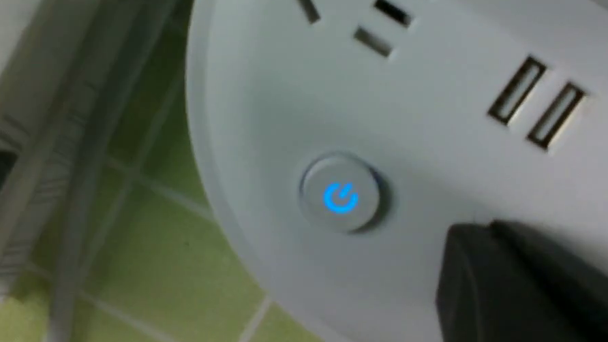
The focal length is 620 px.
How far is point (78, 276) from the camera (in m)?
0.166
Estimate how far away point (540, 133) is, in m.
0.115
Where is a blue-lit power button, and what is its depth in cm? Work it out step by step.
Pixel: (338, 184)
Opposite edges: (300, 193), (379, 193)
Size in pixels = 379 - 300 = 79 px
Actual size ≈ 1.5 cm
Depth = focal length × actual size / size in pixels = 620 × 1.5 / 79 = 11.8 cm
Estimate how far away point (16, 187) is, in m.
0.143
